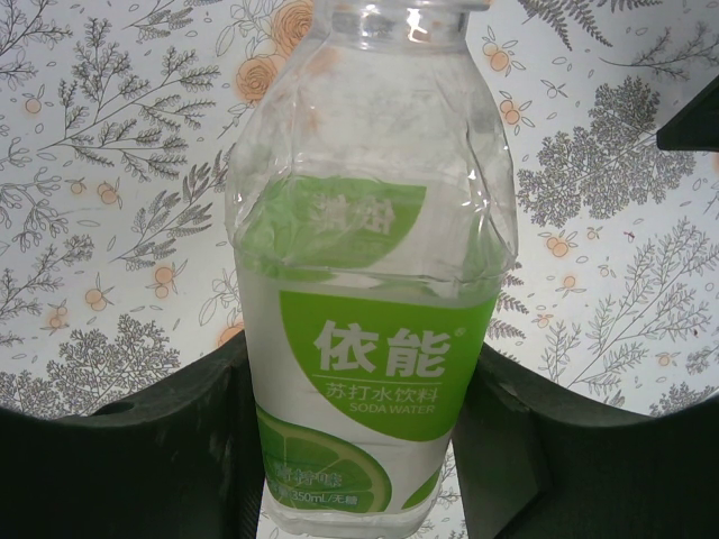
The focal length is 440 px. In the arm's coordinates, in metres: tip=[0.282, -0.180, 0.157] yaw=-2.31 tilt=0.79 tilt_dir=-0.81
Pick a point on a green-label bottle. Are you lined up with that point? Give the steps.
Green-label bottle: at (371, 281)
Going straight down, the gripper lands at: (358, 325)
Gap right in the picture ≈ -0.001 m
Gap up in the picture ≈ 0.021 m
Picture right, in the arm's axes = (cos(yaw), sin(yaw)) = (cos(-2.31), sin(-2.31)) = (-0.674, -0.739)
Picture up, in the arm's axes = (-sin(yaw), cos(yaw)) = (0.739, -0.674)
Move = gap right × picture right + gap up × picture up = -0.001 × (-0.674, -0.739) + 0.021 × (0.739, -0.674) = (0.016, -0.013) m
Target = tip + move = (0.282, -0.180) + (0.016, -0.013) = (0.298, -0.193) m
Length of the move = √(0.016² + (-0.013)²) = 0.021 m
Lined up (within 0.02 m)? 0.021 ≥ 0.02, so no
